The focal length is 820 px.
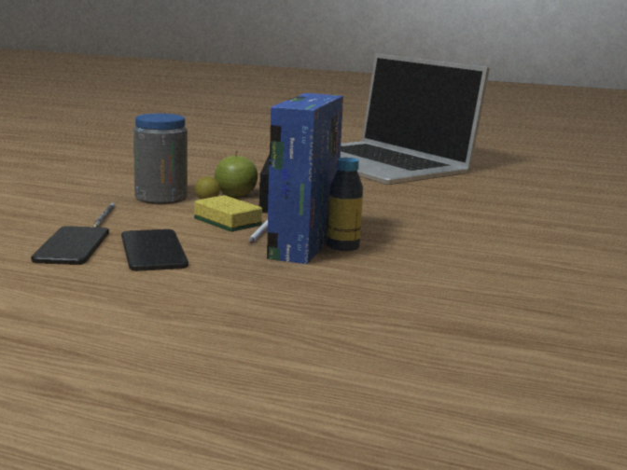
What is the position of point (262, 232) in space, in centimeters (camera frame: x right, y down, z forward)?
(-7.5, -0.3, 120.8)

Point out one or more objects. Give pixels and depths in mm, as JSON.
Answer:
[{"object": "phone", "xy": [153, 250], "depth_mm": 1089}, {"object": "bottle", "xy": [345, 206], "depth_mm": 1131}, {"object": "sponge", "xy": [228, 213], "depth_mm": 1211}]

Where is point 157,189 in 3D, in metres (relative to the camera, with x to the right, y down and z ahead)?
(-0.255, -0.074, 1.334)

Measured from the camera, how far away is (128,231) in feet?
3.823

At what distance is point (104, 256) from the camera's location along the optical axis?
1.080 metres

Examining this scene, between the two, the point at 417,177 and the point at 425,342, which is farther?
the point at 417,177

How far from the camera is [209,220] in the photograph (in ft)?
4.093

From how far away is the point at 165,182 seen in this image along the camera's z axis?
133.3cm

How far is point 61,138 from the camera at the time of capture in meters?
1.874

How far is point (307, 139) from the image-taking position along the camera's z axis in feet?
3.412

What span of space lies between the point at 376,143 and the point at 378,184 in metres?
0.347

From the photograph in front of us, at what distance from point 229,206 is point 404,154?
2.101ft

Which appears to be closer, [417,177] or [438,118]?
[417,177]

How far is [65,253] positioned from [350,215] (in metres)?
0.384

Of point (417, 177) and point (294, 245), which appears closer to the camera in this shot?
point (294, 245)

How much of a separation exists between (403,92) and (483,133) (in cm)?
43.0

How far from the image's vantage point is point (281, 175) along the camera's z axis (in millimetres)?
1062

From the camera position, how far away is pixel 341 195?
3.699 ft
